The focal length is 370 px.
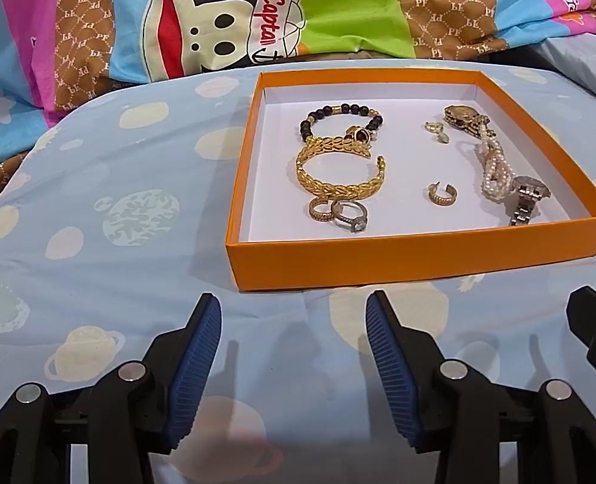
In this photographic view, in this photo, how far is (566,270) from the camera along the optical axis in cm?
16.5

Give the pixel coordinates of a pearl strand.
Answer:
(495, 168)

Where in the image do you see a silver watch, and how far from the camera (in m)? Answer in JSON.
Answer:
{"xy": [527, 197], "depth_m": 0.183}

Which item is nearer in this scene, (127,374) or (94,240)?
(127,374)

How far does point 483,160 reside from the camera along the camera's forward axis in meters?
0.241

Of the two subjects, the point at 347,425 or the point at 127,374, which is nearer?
the point at 127,374

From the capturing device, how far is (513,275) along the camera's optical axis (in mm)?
168

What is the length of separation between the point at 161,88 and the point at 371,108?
241 millimetres

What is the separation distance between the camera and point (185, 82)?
376 mm

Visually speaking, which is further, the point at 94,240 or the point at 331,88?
the point at 331,88

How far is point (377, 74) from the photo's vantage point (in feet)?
0.978

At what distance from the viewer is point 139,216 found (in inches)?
8.70

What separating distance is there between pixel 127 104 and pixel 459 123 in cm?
33.4

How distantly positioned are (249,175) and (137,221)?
0.254 ft

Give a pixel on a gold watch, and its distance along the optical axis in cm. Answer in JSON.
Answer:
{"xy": [463, 115], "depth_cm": 26.4}

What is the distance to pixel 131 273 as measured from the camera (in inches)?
7.42

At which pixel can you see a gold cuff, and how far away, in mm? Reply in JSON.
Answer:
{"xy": [339, 173], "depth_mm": 238}

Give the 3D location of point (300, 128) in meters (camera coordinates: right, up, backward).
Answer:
(0.002, 0.086, -0.272)

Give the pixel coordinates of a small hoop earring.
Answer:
(439, 192)

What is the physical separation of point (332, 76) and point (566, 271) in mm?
243

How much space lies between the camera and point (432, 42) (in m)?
0.415

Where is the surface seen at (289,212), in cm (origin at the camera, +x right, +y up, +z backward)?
(-0.5, 1.7, -21.4)

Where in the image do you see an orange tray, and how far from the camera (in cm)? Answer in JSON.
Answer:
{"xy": [418, 261], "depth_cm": 16.2}
